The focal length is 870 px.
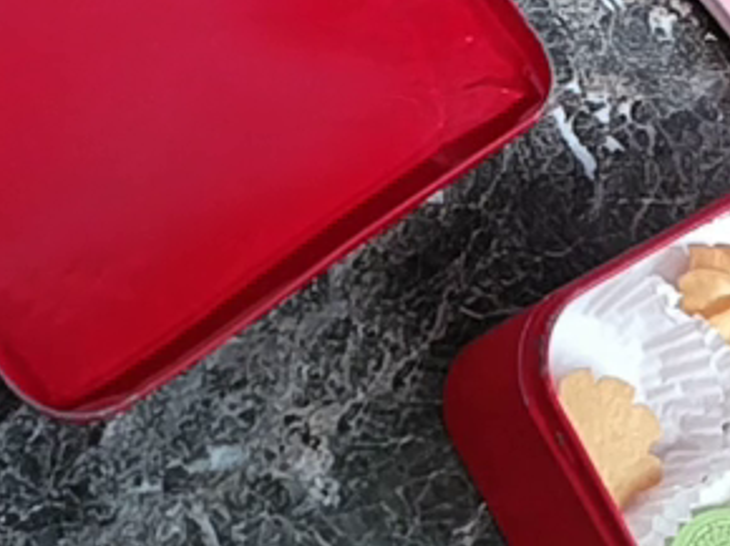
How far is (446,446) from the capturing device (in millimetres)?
234

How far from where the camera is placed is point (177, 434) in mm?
216

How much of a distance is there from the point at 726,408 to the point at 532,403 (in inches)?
3.37

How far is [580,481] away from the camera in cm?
18.5

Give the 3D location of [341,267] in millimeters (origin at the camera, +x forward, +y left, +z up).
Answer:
(241, 7, 1)

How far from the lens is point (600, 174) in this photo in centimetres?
27.4

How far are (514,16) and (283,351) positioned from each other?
5.15 inches

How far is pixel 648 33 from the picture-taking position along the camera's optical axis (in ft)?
0.980

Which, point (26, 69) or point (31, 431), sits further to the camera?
point (26, 69)

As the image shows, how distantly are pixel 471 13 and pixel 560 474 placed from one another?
154mm

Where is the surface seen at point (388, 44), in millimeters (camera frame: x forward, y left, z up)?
(262, -8, 71)

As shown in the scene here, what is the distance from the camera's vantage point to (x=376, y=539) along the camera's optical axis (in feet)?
0.727

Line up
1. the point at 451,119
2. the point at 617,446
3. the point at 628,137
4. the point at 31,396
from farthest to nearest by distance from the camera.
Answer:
1. the point at 628,137
2. the point at 451,119
3. the point at 617,446
4. the point at 31,396

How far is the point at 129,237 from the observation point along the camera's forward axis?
226 mm

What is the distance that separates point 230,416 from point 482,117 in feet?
0.390

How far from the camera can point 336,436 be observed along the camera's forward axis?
22.7 centimetres

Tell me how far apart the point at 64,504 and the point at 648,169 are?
209 mm

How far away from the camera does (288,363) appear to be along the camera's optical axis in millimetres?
229

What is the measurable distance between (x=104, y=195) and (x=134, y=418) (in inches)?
2.42

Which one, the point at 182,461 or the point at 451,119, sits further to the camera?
the point at 451,119

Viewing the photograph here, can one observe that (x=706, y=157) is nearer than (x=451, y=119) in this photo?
No

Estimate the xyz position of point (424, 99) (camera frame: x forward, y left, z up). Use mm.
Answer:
(260, -18, 53)

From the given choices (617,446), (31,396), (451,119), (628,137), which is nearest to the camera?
(31,396)
